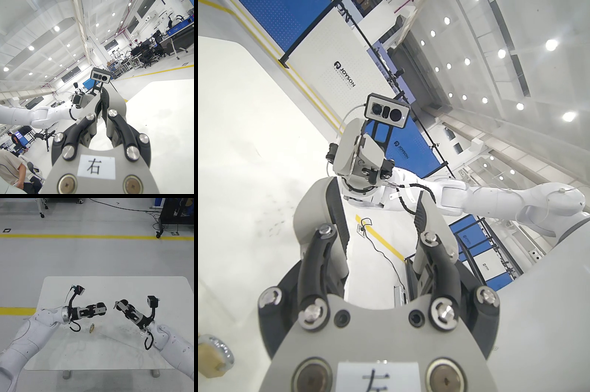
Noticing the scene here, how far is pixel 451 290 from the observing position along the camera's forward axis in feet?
0.21

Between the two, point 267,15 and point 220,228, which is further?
point 267,15

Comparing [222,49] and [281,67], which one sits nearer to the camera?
[222,49]

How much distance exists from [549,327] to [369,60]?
9.813 feet

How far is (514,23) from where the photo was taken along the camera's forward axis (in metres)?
5.20

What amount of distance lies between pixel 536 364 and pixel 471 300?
0.39 meters

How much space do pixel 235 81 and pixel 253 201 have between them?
328 mm

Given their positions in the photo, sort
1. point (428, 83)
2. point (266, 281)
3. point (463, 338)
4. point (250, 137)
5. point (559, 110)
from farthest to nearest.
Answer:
point (428, 83), point (559, 110), point (250, 137), point (266, 281), point (463, 338)

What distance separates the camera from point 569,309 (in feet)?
0.96

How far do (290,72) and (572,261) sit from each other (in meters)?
3.24

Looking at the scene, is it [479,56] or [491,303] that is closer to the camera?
[491,303]

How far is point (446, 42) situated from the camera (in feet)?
22.03

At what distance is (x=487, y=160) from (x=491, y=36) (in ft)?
13.83

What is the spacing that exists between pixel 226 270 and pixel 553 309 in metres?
0.52

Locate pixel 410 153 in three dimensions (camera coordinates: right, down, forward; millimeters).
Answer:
(305, -780, 3314)

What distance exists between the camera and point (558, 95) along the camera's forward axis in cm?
528.4

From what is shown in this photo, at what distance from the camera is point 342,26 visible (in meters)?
2.07

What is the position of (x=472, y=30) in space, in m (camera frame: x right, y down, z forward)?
(2.657, -5.591, 5.770)

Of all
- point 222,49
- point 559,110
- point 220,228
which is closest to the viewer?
point 220,228

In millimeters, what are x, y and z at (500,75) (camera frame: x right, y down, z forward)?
(3849, -4332, 6298)

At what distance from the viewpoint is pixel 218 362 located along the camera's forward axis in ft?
0.41

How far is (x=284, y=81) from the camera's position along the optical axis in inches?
79.90

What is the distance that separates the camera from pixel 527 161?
248.03 inches
